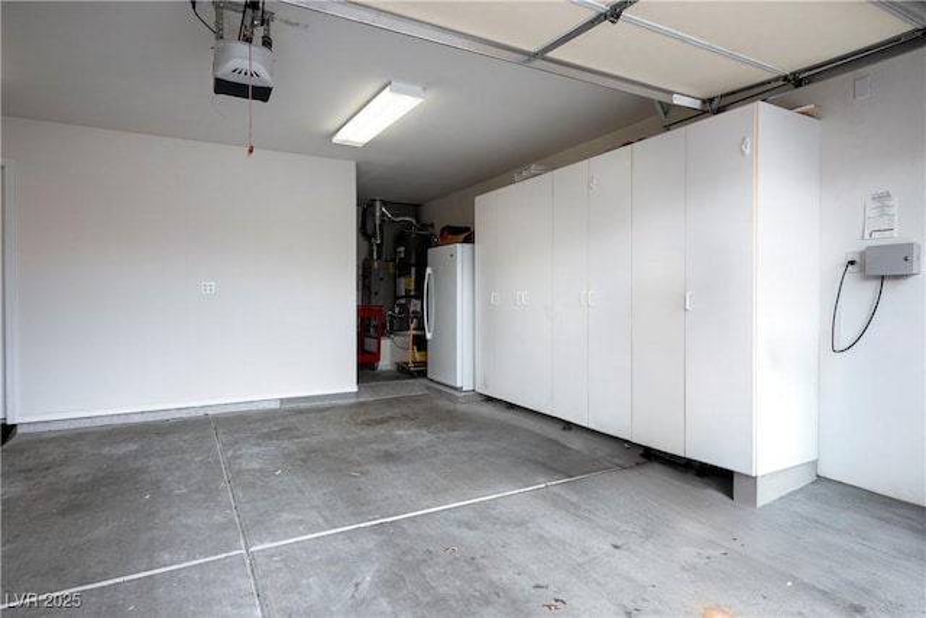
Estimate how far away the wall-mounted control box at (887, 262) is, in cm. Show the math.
Edges: (861, 260), (920, 258)
Actual span: about 33.3 cm
Apparent span = sqrt((920 - 861)^2 + (260 - 258)^2) = 59 px
Focal length: about 490 px
Distance from the camera = focal length * actual span / apparent span = 490 * 33.3 / 59 = 276.6 cm
